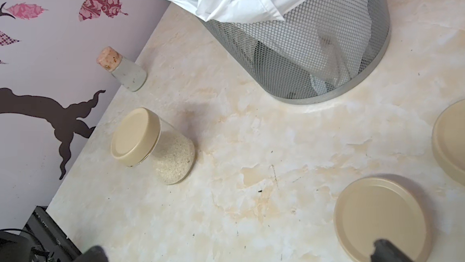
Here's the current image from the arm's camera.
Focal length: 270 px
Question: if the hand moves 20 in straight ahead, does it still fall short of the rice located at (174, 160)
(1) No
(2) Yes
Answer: 1

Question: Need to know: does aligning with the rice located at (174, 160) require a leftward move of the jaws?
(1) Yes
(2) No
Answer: 1

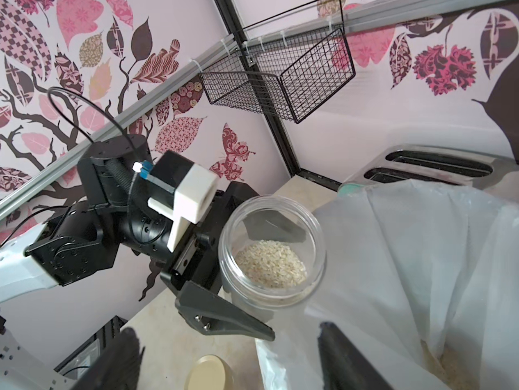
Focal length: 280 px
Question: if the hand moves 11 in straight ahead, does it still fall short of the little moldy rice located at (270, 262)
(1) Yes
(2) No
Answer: 2

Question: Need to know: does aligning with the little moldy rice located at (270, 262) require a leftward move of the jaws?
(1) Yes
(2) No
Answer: 2

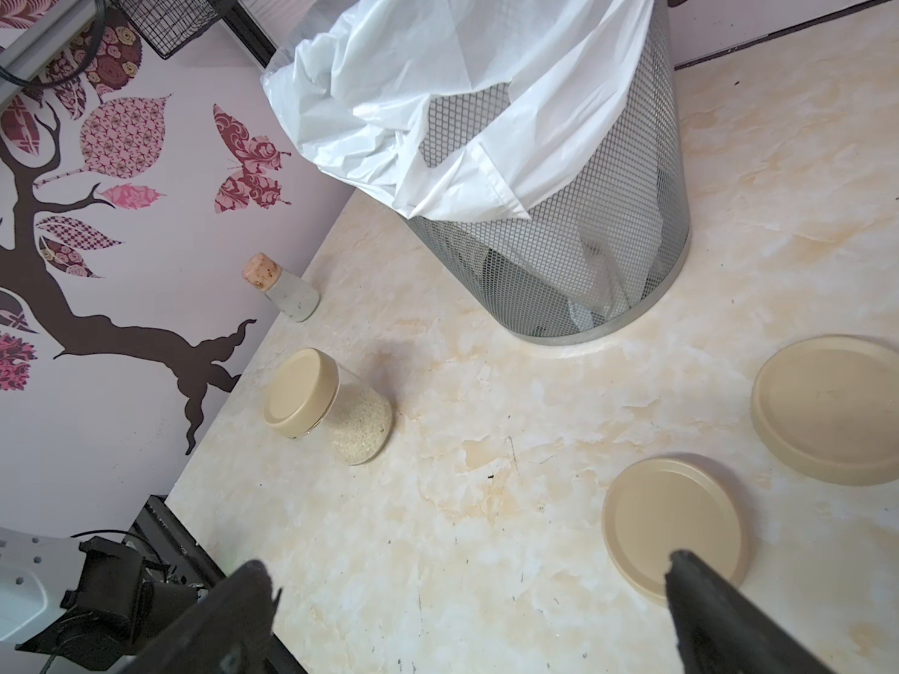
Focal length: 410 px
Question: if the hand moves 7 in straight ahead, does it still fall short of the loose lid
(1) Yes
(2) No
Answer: 2

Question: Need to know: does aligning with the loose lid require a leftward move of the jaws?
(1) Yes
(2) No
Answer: 2

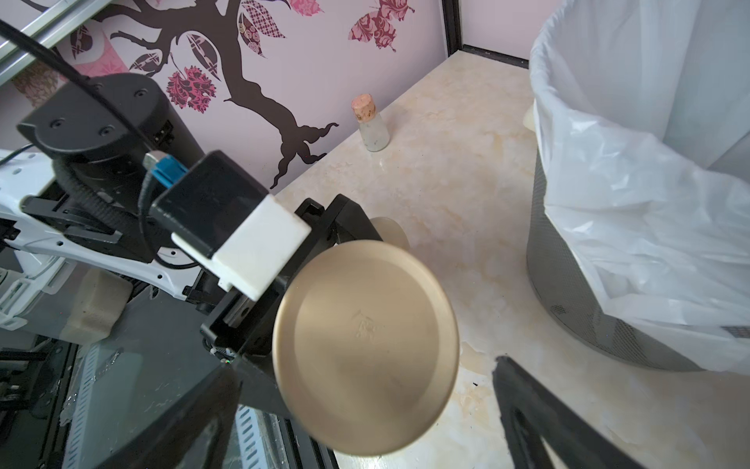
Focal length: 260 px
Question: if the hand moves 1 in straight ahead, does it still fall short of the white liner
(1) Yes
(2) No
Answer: 1

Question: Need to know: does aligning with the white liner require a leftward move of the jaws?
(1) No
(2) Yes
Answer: 1

